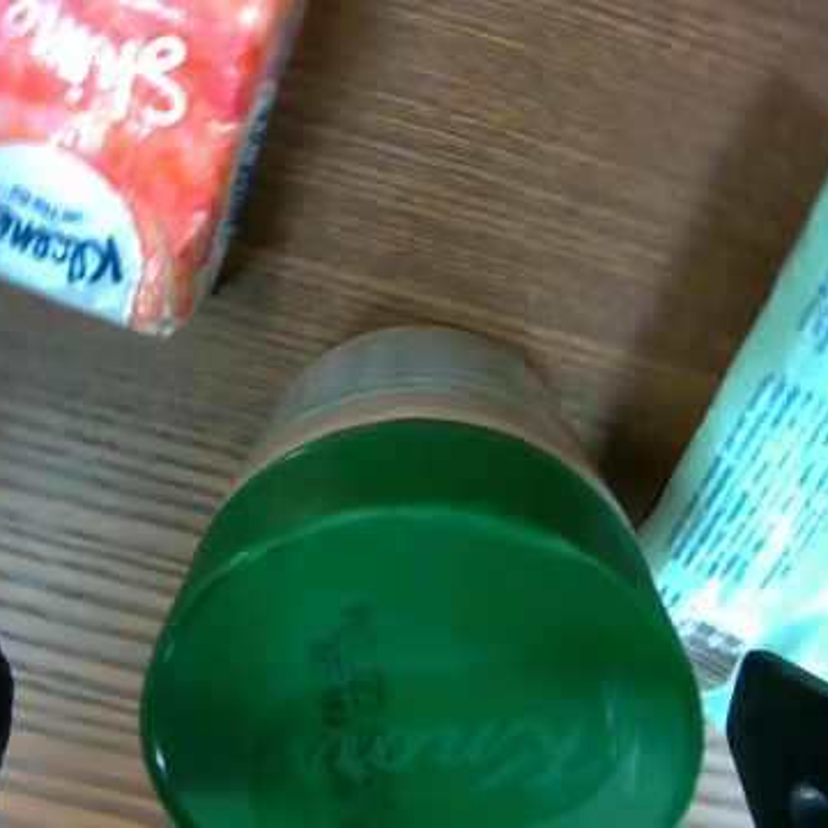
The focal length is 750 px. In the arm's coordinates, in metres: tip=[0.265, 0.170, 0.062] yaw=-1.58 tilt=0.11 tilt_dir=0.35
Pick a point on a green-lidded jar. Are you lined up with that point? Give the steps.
Green-lidded jar: at (419, 668)
Spot straight below the gripper: (368, 685)
Gap right in the picture ≈ 0.006 m
Gap up in the picture ≈ 0.011 m
Picture right, in the arm's axes = (cos(yaw), sin(yaw)) = (cos(-1.58), sin(-1.58)) = (-0.009, -1.000)
Picture up, in the arm's axes = (-sin(yaw), cos(yaw)) = (1.000, -0.009)
Move = gap right · picture right + gap up · picture up = 0.006 · (-0.009, -1.000) + 0.011 · (1.000, -0.009) = (0.011, -0.006) m
Target = tip + move = (0.265, 0.170) + (0.011, -0.006) = (0.276, 0.164) m
Length of the move = √(0.011² + (-0.006)²) = 0.013 m
Lined up (within 0.02 m)? 0.013 < 0.02, so yes
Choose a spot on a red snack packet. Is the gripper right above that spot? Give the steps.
Red snack packet: at (88, 102)
Spot straight below the gripper: (368, 685)
Gap right in the picture ≈ -0.047 m
Gap up in the picture ≈ 0.072 m
Picture right, in the arm's axes = (cos(yaw), sin(yaw)) = (cos(-1.58), sin(-1.58)) = (-0.009, -1.000)
Picture up, in the arm's axes = (-sin(yaw), cos(yaw)) = (1.000, -0.009)
Move = gap right · picture right + gap up · picture up = -0.047 · (-0.009, -1.000) + 0.072 · (1.000, -0.009) = (0.072, 0.046) m
Target = tip + move = (0.265, 0.170) + (0.072, 0.046) = (0.337, 0.216) m
Length of the move = √(0.072² + 0.046²) = 0.085 m
Lined up (within 0.02 m)? 0.085 ≥ 0.02, so no
